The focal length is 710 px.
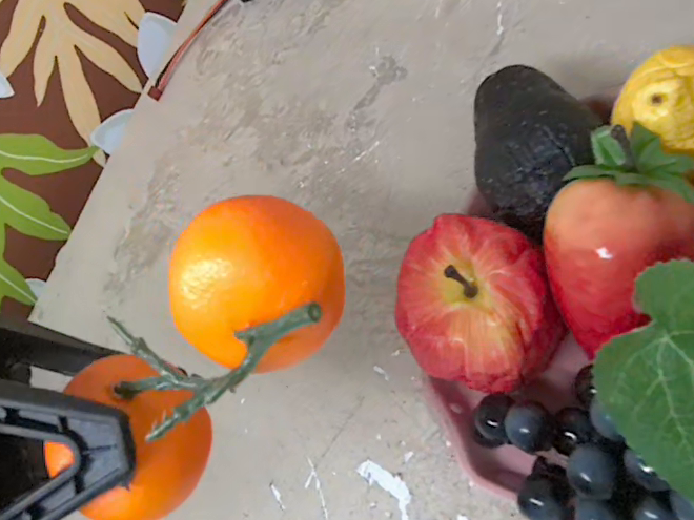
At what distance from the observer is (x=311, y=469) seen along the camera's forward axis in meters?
0.39

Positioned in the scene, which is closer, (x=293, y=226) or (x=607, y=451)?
(x=293, y=226)

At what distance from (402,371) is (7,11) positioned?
55.5 cm

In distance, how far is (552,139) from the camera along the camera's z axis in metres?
0.31

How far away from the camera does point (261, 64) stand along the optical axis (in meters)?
0.61

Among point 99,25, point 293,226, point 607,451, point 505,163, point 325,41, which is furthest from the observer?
point 99,25

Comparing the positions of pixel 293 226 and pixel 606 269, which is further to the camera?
pixel 606 269

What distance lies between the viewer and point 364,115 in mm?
492

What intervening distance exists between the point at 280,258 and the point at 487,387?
16.3cm

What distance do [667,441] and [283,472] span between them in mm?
232

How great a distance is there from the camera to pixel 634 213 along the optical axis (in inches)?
10.19

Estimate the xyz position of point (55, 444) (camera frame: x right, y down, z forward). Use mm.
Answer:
(-75, 44, 173)

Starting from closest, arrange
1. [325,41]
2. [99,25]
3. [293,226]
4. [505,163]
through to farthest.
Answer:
[293,226] → [505,163] → [325,41] → [99,25]

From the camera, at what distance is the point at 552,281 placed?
0.28 m

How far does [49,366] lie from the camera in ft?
0.70

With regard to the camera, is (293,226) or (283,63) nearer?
(293,226)

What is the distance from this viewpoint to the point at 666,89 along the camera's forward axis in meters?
0.28

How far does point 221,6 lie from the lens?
2.270 feet

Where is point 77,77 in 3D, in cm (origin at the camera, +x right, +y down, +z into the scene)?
(-29.4, -18.5, 74.0)

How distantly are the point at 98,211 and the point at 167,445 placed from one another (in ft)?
1.82

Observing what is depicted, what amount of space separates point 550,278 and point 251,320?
0.16 metres

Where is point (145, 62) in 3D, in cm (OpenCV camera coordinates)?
(-23.5, -21.2, 79.6)
